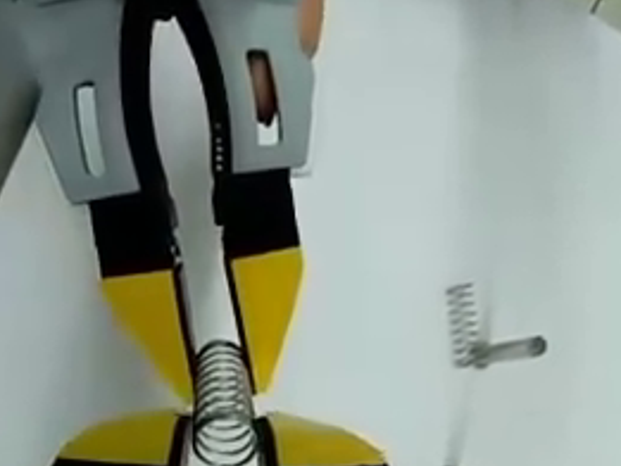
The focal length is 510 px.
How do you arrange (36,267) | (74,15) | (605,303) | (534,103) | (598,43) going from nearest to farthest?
1. (74,15)
2. (36,267)
3. (605,303)
4. (534,103)
5. (598,43)

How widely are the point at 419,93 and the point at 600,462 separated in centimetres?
31.1

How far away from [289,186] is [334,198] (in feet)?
0.547

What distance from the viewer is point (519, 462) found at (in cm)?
29.0

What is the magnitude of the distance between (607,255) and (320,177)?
0.827ft

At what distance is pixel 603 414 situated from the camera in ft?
1.050

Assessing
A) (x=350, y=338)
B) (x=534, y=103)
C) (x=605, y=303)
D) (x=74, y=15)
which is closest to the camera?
(x=74, y=15)

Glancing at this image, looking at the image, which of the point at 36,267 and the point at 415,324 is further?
the point at 415,324

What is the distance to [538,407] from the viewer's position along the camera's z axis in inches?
12.01

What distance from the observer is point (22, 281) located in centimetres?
23.9

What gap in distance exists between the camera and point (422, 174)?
32.8 centimetres

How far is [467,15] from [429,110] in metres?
0.123

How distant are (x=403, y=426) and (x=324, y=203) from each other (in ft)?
0.460

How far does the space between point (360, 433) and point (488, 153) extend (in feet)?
0.699

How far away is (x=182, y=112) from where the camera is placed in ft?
0.960

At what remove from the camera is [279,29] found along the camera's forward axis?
0.133 m

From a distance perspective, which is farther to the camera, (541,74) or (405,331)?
(541,74)

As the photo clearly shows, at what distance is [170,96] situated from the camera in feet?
0.964

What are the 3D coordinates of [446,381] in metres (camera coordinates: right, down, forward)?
(0.085, 0.090, 0.291)

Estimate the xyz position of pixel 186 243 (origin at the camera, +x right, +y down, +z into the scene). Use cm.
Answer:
(-6.7, 0.6, 27.1)

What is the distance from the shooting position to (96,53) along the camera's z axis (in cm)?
12.2

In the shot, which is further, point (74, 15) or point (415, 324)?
point (415, 324)

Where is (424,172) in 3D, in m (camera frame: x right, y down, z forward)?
(0.077, -0.039, 0.329)
